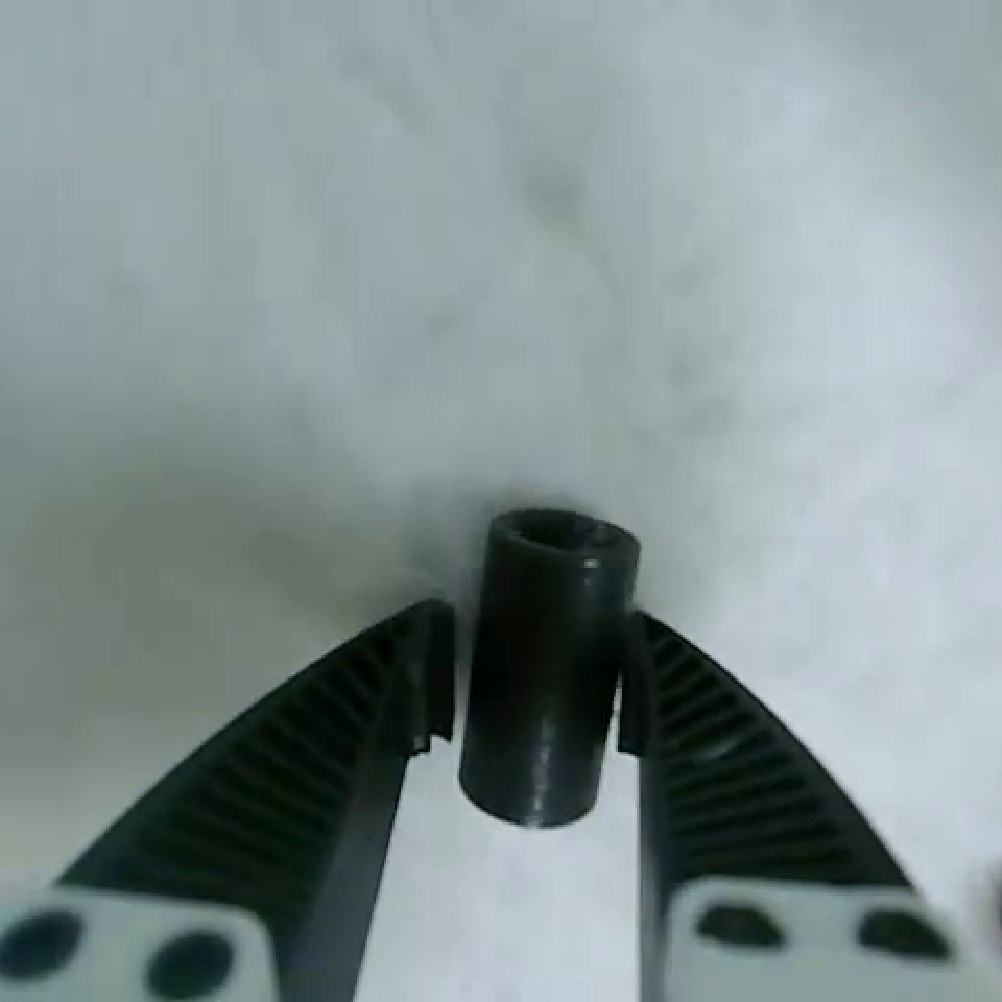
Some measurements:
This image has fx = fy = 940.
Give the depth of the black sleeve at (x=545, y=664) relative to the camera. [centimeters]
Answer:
11
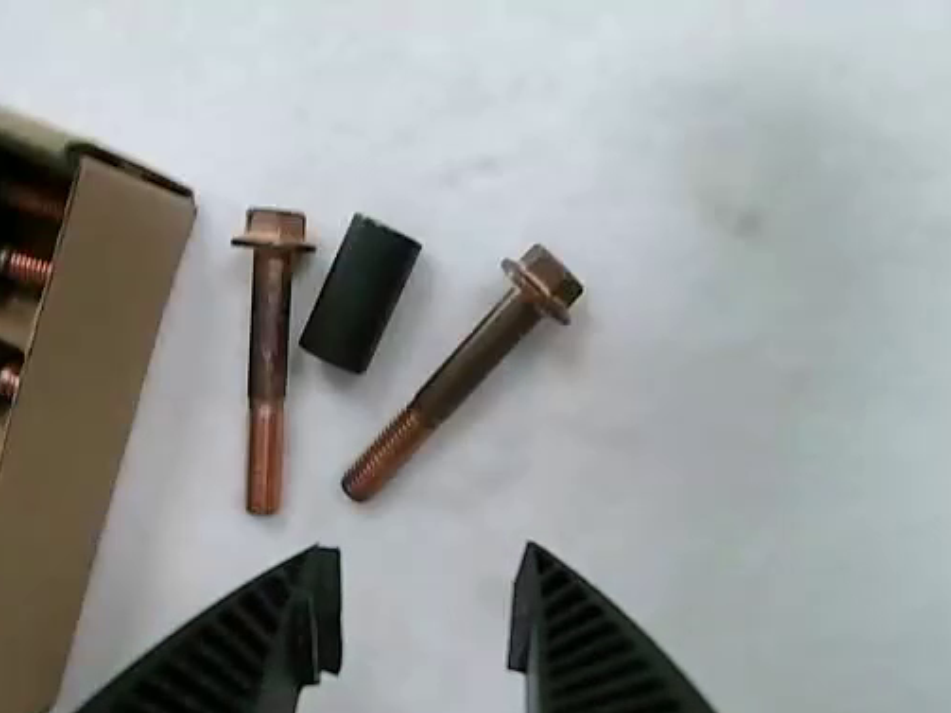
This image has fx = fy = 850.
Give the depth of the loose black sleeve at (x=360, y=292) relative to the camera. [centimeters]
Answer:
21
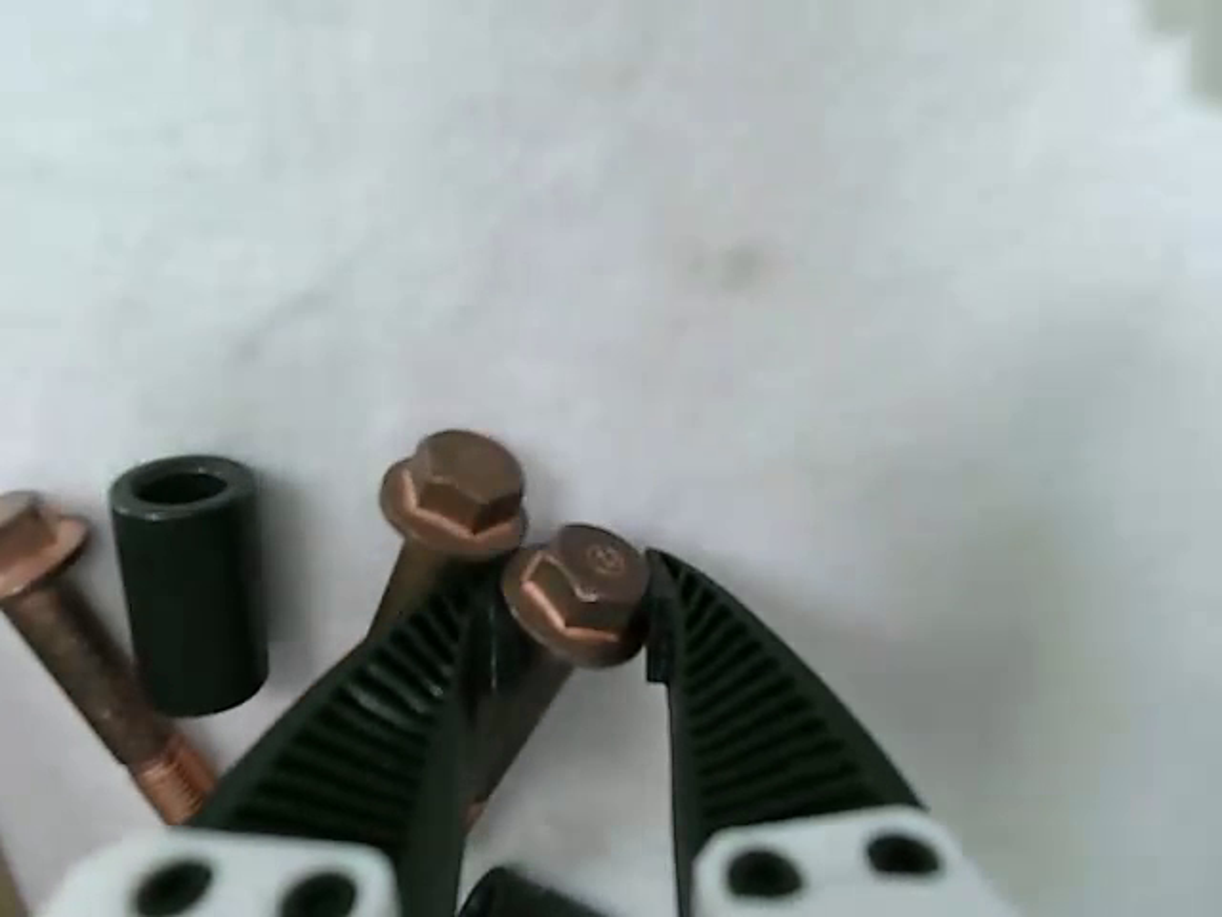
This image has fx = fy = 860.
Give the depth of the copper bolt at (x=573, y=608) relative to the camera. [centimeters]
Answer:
12
